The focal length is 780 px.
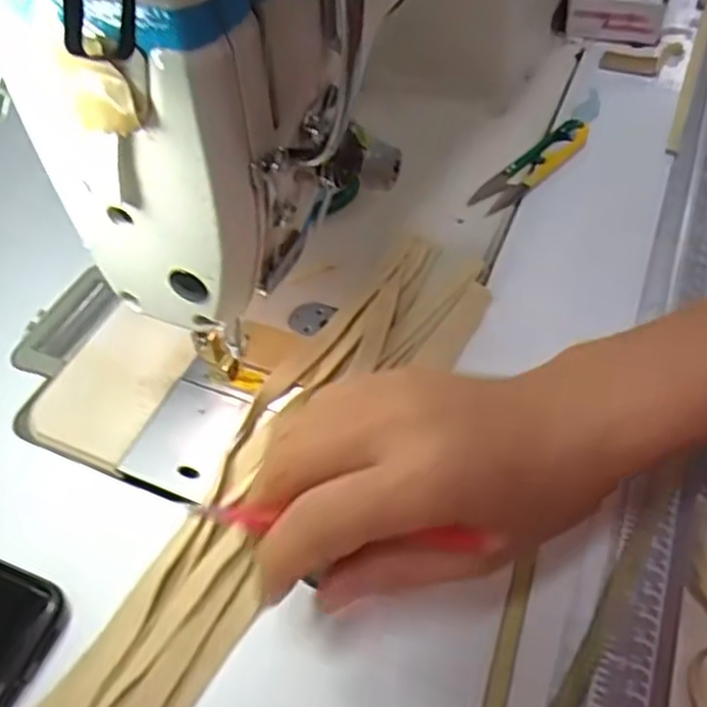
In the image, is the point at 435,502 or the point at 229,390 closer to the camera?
the point at 435,502

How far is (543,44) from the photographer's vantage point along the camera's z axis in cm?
55.2

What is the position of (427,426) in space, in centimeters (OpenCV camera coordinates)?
(2.4, 2.3, 25.8)

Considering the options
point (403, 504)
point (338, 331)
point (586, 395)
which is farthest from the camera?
point (338, 331)

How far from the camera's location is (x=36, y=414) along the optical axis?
14.59 inches

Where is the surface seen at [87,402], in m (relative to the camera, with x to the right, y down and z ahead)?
(-0.129, 0.023, 0.377)

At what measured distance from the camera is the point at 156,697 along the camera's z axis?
0.941 feet

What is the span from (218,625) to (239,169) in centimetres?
16.7

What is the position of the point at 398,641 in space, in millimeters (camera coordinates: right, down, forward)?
(16, 103, 296)

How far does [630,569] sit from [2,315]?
1.212 ft

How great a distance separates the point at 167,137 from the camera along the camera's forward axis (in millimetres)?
233

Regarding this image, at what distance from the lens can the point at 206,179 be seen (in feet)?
0.79

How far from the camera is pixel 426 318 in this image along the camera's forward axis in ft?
1.28

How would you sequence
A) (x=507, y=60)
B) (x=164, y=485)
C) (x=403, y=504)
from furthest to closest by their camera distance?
1. (x=507, y=60)
2. (x=164, y=485)
3. (x=403, y=504)

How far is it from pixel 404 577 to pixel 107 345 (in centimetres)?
20.6

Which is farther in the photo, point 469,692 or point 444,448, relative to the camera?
point 469,692

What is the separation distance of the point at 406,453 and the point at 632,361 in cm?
10.4

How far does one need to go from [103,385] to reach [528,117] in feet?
1.14

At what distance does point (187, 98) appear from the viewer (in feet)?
0.72

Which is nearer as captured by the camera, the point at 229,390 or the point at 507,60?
the point at 229,390

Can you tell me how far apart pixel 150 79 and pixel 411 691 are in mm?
227

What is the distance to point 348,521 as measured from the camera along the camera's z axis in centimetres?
24.9

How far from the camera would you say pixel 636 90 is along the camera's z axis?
1.735ft
